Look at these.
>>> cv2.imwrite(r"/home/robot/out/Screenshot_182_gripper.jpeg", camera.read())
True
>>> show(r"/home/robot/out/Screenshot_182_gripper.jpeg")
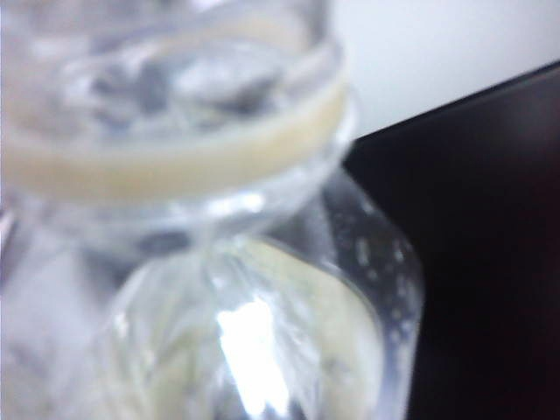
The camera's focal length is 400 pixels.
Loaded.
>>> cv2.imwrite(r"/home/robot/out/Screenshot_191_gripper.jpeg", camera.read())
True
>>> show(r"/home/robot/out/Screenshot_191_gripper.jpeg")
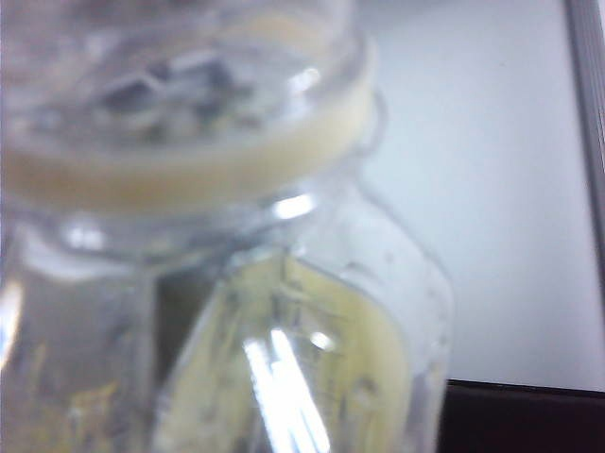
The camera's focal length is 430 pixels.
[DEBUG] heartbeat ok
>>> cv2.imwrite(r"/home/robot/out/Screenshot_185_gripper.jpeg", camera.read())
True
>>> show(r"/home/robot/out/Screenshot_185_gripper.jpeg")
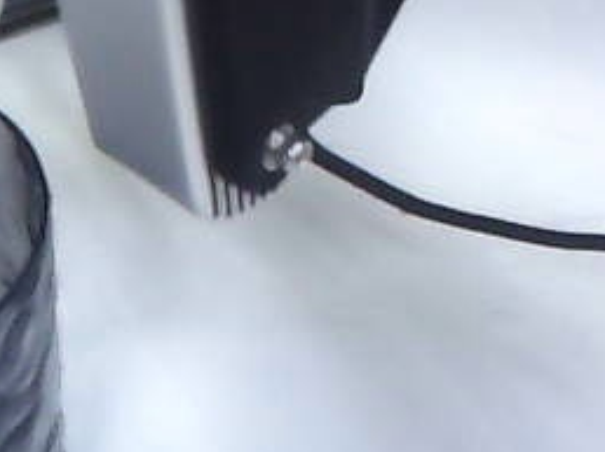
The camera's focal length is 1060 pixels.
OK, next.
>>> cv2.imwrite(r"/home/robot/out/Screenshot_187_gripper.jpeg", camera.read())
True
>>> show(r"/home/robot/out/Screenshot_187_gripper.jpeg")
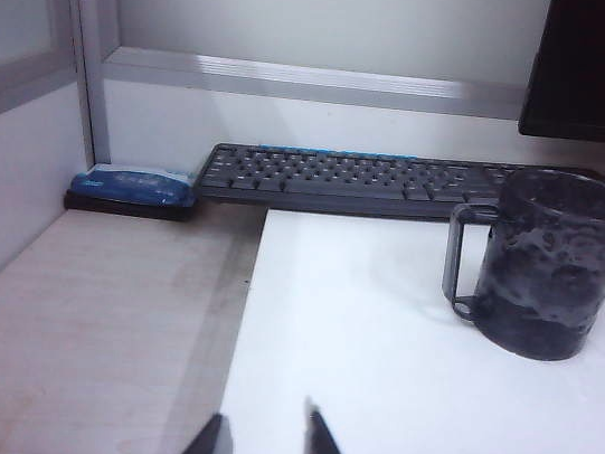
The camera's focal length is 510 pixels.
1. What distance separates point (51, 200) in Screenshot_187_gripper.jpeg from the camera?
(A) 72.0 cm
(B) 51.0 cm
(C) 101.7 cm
B
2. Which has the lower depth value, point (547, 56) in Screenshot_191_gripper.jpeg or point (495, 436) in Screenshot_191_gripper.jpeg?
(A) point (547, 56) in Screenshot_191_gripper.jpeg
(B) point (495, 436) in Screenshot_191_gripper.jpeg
B
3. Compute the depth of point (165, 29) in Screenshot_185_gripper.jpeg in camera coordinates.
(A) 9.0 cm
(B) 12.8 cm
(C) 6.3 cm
B
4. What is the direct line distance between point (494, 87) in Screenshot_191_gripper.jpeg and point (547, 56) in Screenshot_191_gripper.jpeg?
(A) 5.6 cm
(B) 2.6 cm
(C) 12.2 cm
A
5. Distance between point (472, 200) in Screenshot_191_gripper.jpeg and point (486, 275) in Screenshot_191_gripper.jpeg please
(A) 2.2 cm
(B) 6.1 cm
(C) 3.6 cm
B
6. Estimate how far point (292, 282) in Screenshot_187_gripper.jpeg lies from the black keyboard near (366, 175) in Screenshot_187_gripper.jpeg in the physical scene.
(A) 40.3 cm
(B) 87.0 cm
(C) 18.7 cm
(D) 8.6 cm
C
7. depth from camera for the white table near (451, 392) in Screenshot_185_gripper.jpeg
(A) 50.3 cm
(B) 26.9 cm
B
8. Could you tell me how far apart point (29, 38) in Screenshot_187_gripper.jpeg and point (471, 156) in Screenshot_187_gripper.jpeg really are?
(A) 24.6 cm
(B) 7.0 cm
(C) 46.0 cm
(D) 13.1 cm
C
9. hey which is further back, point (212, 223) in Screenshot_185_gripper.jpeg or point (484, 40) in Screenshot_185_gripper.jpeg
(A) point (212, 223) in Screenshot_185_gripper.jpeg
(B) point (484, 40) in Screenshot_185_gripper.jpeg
B
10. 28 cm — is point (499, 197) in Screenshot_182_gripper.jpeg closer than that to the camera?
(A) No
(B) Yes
B
